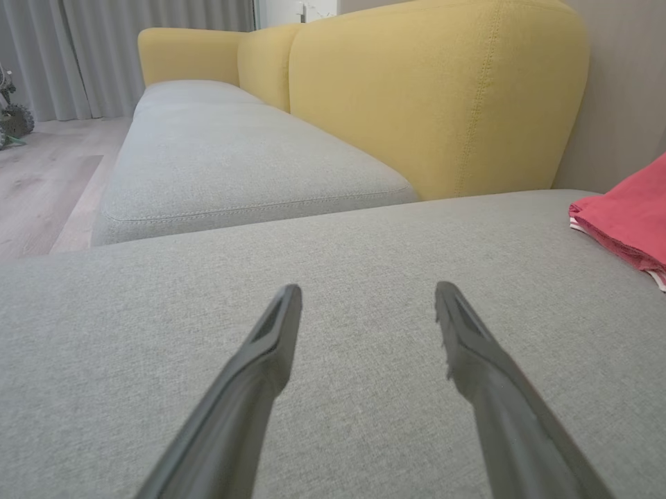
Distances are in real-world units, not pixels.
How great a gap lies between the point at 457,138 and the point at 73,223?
129.8 cm

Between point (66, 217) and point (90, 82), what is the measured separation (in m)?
2.302

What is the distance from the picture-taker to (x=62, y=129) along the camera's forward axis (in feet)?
8.609

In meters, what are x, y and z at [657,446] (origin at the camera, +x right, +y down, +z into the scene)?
(0.173, 0.106, 0.154)

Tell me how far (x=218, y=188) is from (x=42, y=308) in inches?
13.32

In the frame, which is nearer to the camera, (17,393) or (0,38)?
(17,393)

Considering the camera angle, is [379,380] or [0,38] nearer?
[379,380]

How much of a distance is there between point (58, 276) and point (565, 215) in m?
0.556

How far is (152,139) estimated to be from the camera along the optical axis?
0.803 metres

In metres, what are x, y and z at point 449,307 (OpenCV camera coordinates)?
(0.032, 0.016, 0.091)

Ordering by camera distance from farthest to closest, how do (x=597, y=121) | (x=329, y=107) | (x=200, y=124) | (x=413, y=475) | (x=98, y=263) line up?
1. (x=329, y=107)
2. (x=200, y=124)
3. (x=597, y=121)
4. (x=98, y=263)
5. (x=413, y=475)

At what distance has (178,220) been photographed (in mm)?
513

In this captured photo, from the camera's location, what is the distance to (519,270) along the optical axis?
0.289 meters

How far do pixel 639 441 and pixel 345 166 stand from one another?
60.0 centimetres

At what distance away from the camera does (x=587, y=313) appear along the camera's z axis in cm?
24.0

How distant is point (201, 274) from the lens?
0.287 m

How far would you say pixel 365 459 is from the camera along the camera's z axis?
6.02 inches

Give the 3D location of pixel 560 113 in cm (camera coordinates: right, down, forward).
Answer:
(45.2, -27.3, 63.6)

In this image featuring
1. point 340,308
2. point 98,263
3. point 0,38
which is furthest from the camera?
point 0,38

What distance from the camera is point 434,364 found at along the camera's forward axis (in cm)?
19.8

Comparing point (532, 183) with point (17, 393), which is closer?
point (17, 393)

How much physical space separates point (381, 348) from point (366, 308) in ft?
0.129

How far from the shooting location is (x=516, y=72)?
562 mm
